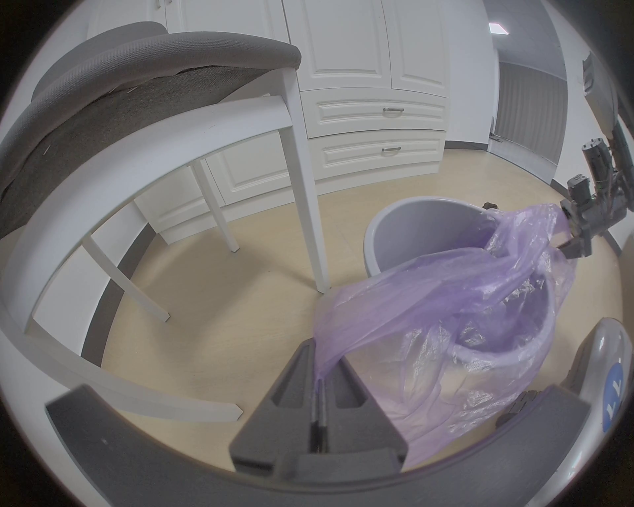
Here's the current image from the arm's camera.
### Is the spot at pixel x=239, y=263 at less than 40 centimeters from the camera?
No

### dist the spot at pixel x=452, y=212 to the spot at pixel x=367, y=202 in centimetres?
49.6 centimeters

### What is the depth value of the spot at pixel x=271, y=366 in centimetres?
29.8 centimeters

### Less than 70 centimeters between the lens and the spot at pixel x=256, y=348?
Yes

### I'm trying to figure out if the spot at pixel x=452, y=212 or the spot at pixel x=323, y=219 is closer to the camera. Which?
The spot at pixel x=452, y=212

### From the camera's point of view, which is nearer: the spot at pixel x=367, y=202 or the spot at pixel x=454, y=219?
The spot at pixel x=454, y=219

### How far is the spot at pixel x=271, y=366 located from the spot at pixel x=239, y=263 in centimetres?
34.6 centimeters

